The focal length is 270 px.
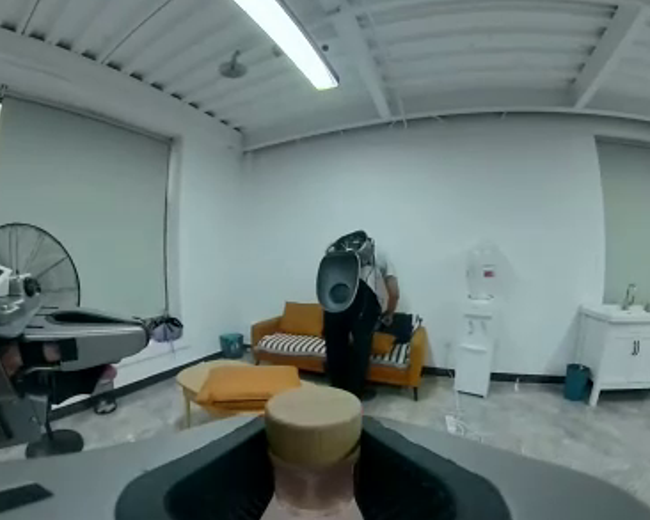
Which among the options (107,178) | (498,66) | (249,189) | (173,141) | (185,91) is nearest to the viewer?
(498,66)

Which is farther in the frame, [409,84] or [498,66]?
[409,84]

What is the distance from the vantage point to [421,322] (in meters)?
2.61

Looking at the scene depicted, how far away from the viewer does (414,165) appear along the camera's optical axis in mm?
2674

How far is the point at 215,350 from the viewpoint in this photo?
304.4 centimetres

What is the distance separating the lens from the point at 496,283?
212.1 cm

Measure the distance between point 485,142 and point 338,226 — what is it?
1.75 m

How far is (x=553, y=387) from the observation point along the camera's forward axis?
197.4 cm

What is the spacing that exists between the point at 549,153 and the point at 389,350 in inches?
96.73

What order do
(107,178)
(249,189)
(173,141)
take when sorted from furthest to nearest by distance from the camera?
(249,189)
(173,141)
(107,178)

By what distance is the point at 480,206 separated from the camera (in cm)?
241.2

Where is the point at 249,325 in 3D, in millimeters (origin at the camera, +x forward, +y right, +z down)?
(3390, -993, 856)

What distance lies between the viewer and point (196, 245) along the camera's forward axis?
2793mm

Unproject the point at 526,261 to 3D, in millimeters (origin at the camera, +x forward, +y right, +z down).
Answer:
(2224, 1893, -18)

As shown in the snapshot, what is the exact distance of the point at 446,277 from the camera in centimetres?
252.9

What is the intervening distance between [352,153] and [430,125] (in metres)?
0.88

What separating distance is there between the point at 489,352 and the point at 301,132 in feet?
9.78

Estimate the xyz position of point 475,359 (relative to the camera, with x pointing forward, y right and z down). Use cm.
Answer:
(207.4, 130.7, 83.6)

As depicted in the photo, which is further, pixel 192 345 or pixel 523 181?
pixel 192 345

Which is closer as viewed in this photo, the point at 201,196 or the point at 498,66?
the point at 498,66

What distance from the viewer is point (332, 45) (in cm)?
186.3

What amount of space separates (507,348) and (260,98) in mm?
3520

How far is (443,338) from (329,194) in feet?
6.43
